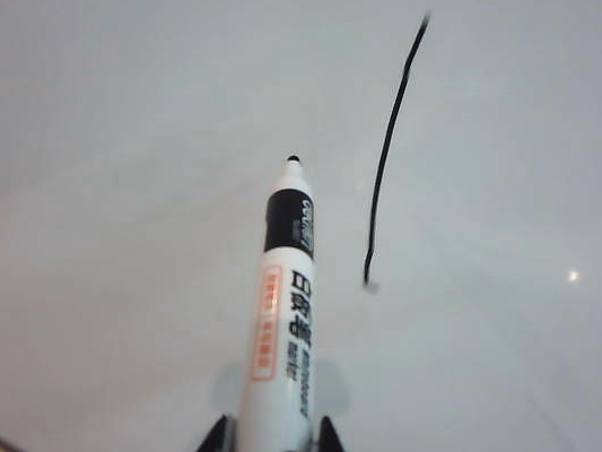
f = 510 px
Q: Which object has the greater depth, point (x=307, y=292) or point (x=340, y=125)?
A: point (x=340, y=125)
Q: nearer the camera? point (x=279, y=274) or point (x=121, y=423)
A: point (x=279, y=274)
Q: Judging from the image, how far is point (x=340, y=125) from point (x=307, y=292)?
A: around 24.1 in
